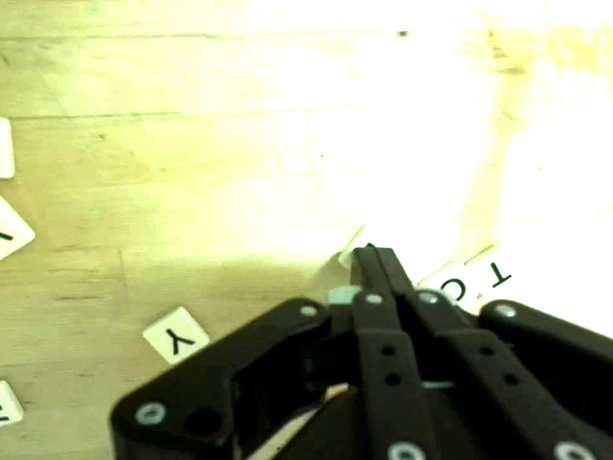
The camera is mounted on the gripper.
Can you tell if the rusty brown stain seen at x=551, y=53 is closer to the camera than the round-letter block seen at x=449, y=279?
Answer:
yes
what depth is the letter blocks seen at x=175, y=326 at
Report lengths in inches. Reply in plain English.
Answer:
The letter blocks seen at x=175, y=326 are at a depth of 7.0 inches.
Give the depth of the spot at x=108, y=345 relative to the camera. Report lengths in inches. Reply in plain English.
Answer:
From where the picture was taken, the spot at x=108, y=345 is about 7.1 inches away.
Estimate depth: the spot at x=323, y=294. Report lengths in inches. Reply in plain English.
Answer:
The spot at x=323, y=294 has a depth from the camera of 7.3 inches.
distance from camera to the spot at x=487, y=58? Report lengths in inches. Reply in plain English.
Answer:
The estimated depth of the spot at x=487, y=58 from the camera is 6.4 inches.
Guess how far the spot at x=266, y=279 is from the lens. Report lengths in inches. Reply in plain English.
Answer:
The spot at x=266, y=279 sits 7.1 inches from the camera.
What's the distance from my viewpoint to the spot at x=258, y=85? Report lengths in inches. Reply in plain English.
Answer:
The distance between the camera and the spot at x=258, y=85 comes out to 6.0 inches.
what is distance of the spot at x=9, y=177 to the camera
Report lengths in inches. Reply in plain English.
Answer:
In camera coordinates, the spot at x=9, y=177 has a depth of 5.8 inches.
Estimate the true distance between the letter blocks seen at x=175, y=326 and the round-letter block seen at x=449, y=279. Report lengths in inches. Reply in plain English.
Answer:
distance from the letter blocks seen at x=175, y=326 to the round-letter block seen at x=449, y=279 is roughly 4.3 inches
